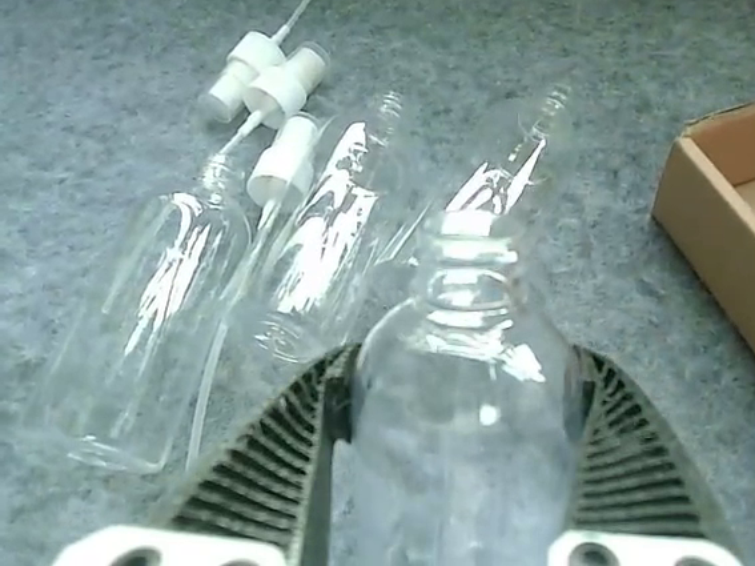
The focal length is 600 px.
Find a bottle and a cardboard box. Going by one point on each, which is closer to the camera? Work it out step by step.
Bottle: at (113, 393), depth ≈ 20.4 cm
Cardboard box: at (753, 260), depth ≈ 18.1 cm
Comparison: 18.1 < 20.4
Answer: cardboard box
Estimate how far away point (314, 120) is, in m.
0.254
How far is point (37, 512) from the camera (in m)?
0.183
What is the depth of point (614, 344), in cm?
20.5
